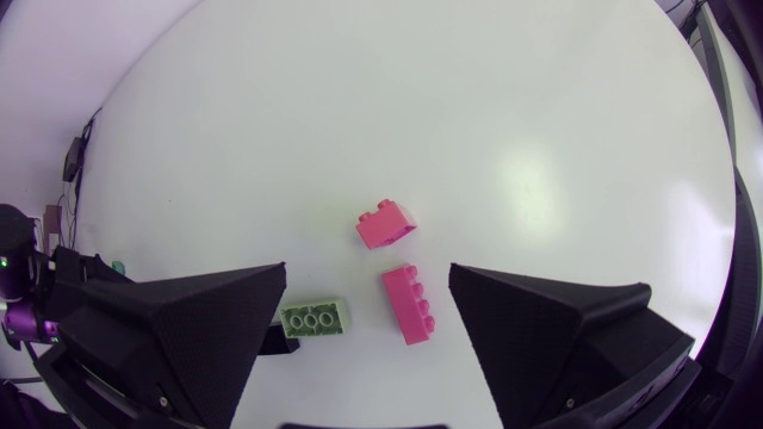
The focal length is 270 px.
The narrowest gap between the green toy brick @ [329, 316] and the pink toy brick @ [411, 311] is 4.3 cm.
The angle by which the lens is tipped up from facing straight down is 14°.
